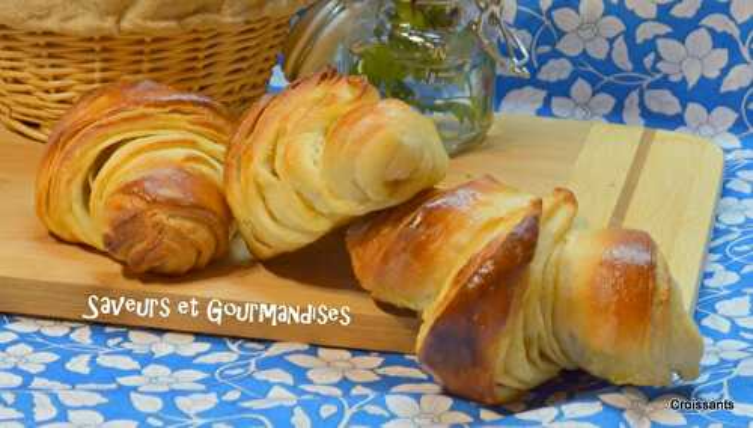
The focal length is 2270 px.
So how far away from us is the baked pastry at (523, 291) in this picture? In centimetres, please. 76.3
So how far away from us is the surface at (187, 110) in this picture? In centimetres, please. 87.9
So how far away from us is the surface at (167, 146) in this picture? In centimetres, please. 86.5
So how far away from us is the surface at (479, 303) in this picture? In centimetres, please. 75.8
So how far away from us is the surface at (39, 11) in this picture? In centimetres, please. 95.0
